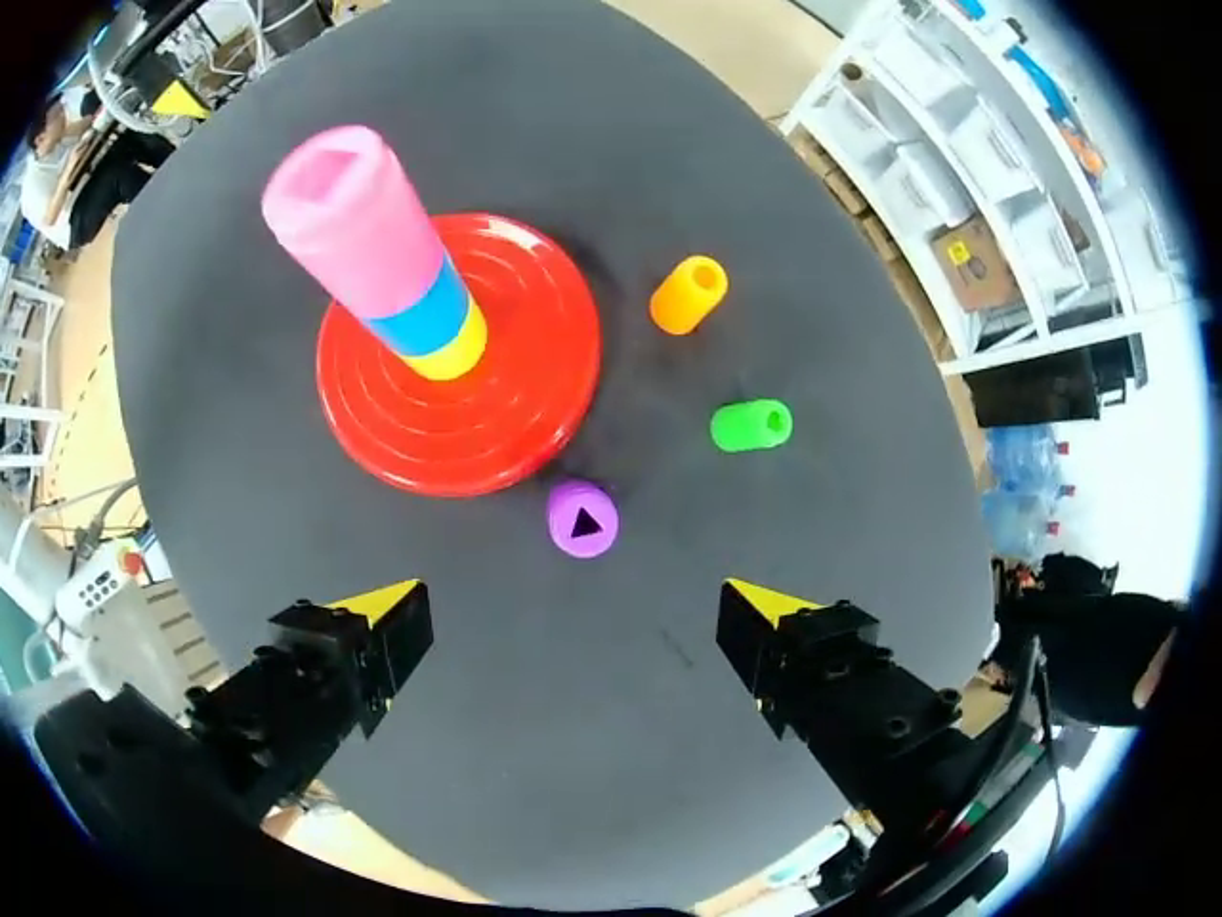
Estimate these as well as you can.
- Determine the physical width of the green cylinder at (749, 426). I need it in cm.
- Probably around 2.6 centimeters.
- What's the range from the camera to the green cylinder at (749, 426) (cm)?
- Estimated at 19.9 centimeters.
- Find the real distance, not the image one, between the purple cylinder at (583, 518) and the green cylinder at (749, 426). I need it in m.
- Somewhere around 0.098 meters.
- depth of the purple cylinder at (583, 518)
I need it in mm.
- It's about 181 millimeters away.
